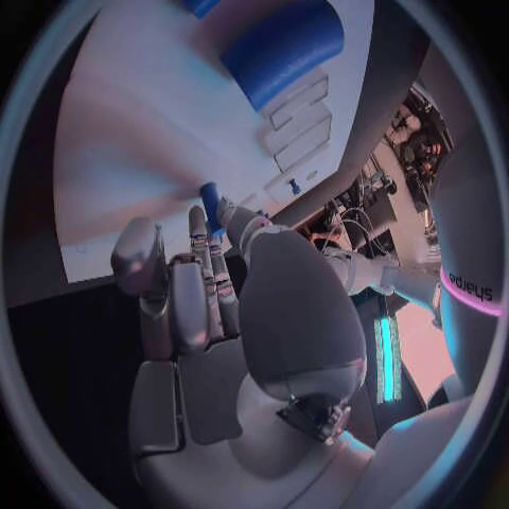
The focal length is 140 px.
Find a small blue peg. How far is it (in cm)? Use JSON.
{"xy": [210, 203], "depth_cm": 12.0}
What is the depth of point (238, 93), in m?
0.073
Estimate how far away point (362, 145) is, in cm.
23.3
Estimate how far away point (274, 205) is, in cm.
29.5
